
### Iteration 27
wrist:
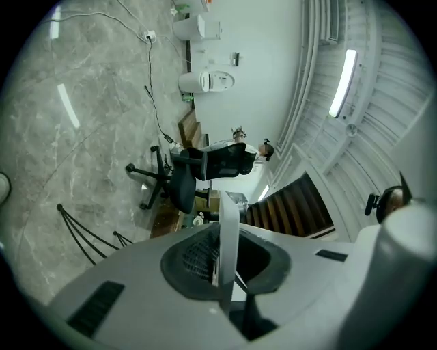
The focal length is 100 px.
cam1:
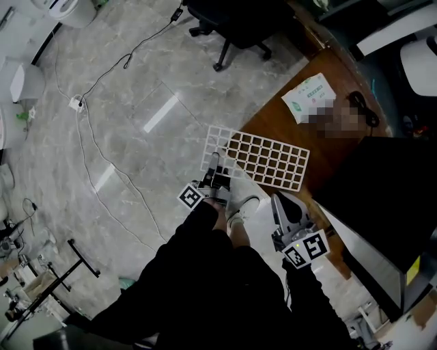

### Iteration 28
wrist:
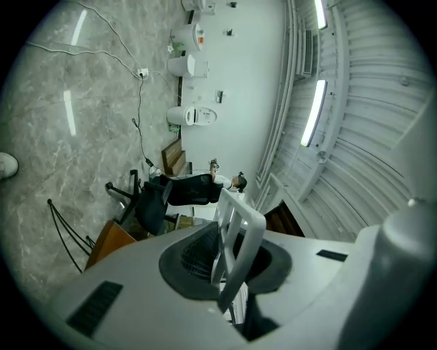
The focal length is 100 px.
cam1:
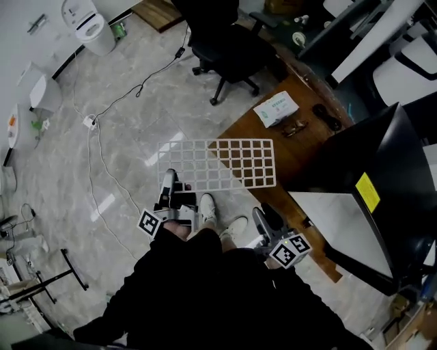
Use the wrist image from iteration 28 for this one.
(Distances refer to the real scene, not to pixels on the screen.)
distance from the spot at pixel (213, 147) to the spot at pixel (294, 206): 2.56 m
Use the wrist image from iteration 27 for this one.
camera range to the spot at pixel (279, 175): 3.24 m
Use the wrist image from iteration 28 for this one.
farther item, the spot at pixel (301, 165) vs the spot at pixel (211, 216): The spot at pixel (211, 216)
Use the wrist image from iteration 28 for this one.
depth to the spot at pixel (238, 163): 3.31 m
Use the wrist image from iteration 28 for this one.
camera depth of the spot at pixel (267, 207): 3.02 m
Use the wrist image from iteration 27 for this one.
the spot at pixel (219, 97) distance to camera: 2.19 m
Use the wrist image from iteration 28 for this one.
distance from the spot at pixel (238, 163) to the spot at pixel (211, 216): 2.94 m
